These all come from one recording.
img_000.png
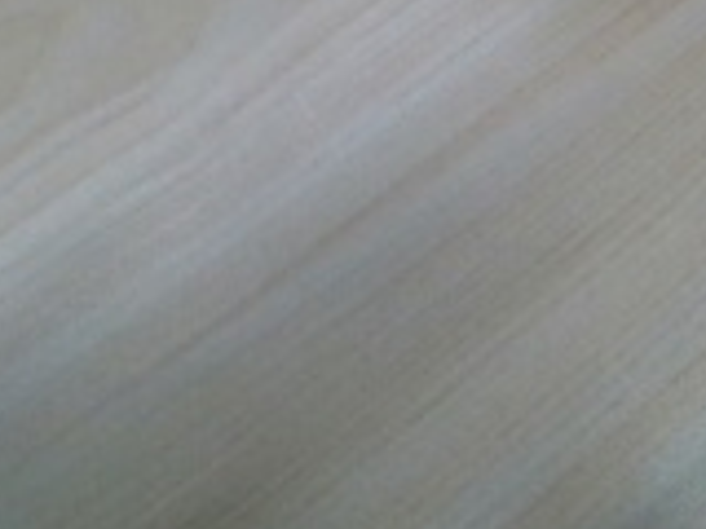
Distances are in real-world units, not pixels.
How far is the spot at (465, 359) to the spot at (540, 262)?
The distance separating the spot at (465, 359) and the spot at (540, 262) is roughly 1.9 cm.
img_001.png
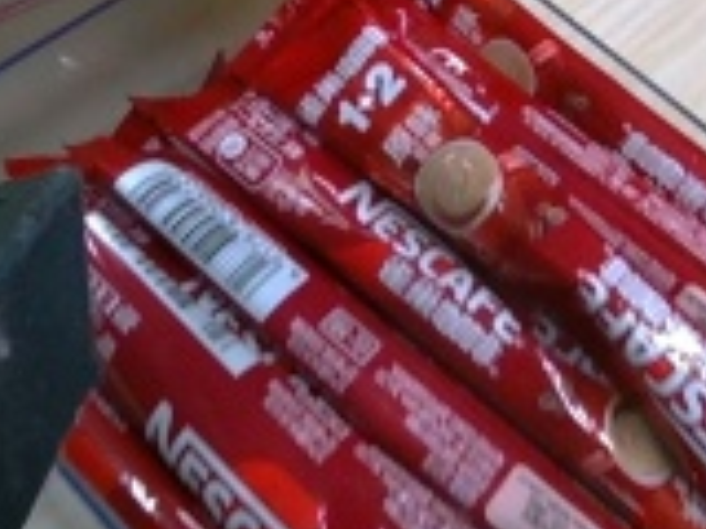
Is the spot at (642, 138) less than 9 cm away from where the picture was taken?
no
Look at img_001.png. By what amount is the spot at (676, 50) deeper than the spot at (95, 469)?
Relative to the spot at (95, 469), the spot at (676, 50) is further back by 13.9 cm.
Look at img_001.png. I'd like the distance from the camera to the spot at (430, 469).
The estimated depth of the spot at (430, 469) from the camera is 14.7 cm.
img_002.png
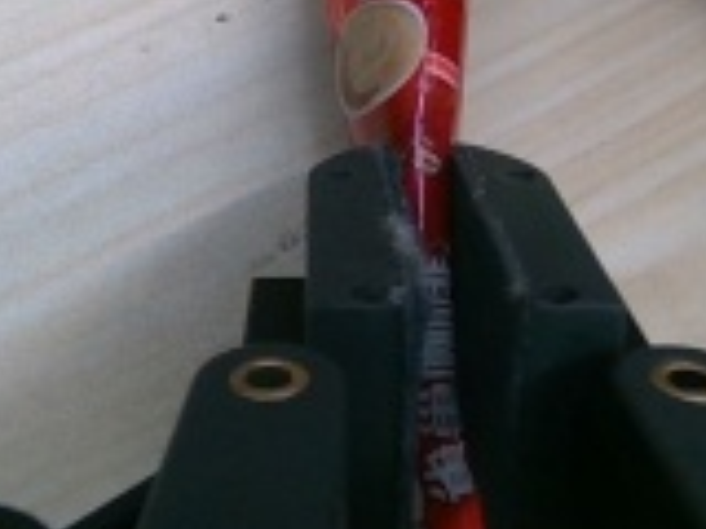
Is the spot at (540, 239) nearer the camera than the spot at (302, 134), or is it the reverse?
Of the spot at (540, 239) and the spot at (302, 134), the one in front from the camera's view is the spot at (540, 239).
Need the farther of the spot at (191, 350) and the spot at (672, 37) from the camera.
Between the spot at (191, 350) and the spot at (672, 37), the one lying at greater depth is the spot at (672, 37).
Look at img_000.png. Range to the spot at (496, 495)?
Relative to the camera, the spot at (496, 495) sits at a depth of 12.9 cm.
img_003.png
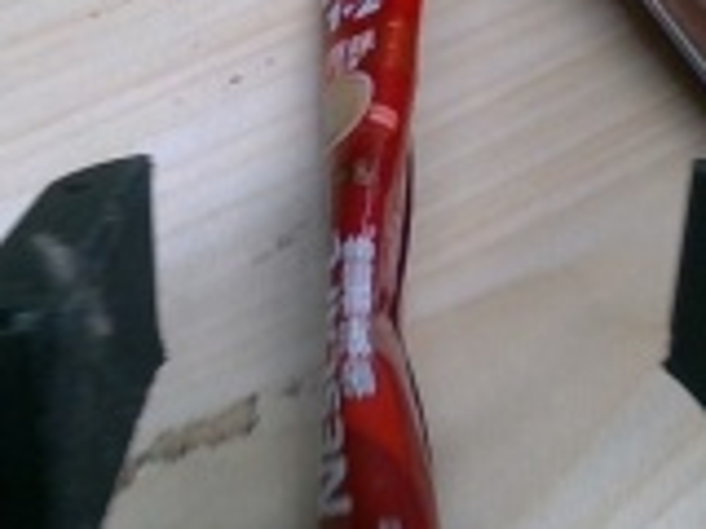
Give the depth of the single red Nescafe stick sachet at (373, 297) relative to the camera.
The camera sees the single red Nescafe stick sachet at (373, 297) at a depth of 14.1 cm.
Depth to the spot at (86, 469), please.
The z-distance from the camera to the spot at (86, 469) is 8.0 cm.
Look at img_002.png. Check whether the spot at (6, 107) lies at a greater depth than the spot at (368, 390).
yes
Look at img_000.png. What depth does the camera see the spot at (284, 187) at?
The camera sees the spot at (284, 187) at a depth of 14.6 cm.
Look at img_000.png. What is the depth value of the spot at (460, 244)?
From where the picture was taken, the spot at (460, 244) is about 14.3 cm away.
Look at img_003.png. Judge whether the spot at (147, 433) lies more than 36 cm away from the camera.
no
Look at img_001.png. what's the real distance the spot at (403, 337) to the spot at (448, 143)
The Euclidean distance from the spot at (403, 337) to the spot at (448, 143) measures 3.3 cm.
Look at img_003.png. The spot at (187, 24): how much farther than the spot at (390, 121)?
Relative to the spot at (390, 121), the spot at (187, 24) is further back by 2.5 cm.
